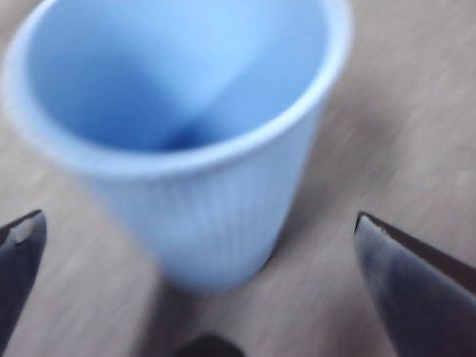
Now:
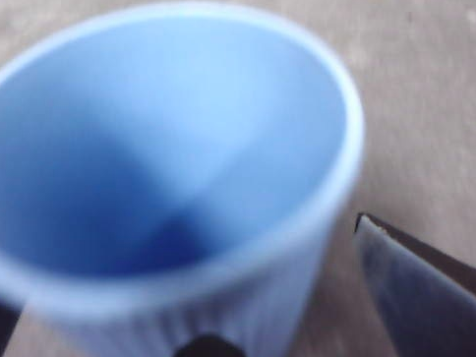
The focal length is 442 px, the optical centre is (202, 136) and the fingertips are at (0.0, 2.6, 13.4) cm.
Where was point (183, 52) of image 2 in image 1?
out of view
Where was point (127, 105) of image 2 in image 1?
[144, 30]
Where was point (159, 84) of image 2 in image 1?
[171, 10]
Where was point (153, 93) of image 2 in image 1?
[166, 19]
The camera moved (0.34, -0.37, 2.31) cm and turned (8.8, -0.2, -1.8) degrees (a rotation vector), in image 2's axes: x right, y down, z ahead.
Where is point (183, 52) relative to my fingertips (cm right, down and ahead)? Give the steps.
Same point in image 1: out of view, so can't triangulate
Depth by eye: about 12.4 cm
Right of the camera = (x - centre x) * depth / focal length = (183 - 202) * 12.4 / 442 = -0.5 cm
Down from the camera = (y - centre y) * depth / focal length = (52 - 136) * 12.4 / 442 = -2.4 cm
From the fingertips = (right, down, depth) - fingertips = (-0.5, -2.4, 12.4) - (0.0, 2.6, 13.4) = (-0.5, -5.0, -1.0) cm
If I closed now, would that point be between the fingertips? no
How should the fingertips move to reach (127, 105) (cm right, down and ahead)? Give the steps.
Same point in image 1: (144, 30)
Lens distortion: small
Corrected for the turn = (144, 30) rotated by (-8.8, 0.2, 1.8) degrees = (149, 98)
Parallax in x = 149 - 127 = 22 px
Pixels from centre = 149 - 202 = -53 px
Depth = (focal length * move right - pixels from centre * move ahead) / parallax = (442 * 0.34 - (-53) * 2.31) / 22 = (150.28 - (-122.43)) / 22 = 272.71 / 22 = 12.4 cm
Right of the camera = (x - centre x) * depth / focal length = (127 - 202) * 12.4 / 442 = -2.1 cm
Down from the camera = (y - centre y) * depth / focal length = (105 - 136) * 12.4 / 442 = -0.9 cm
From the fingertips = (right, down, depth) - fingertips = (-2.1, -0.9, 12.4) - (0.0, 2.6, 13.4) = (-2.1, -3.5, -1.0) cm
If I closed now, would that point be between the fingertips? no
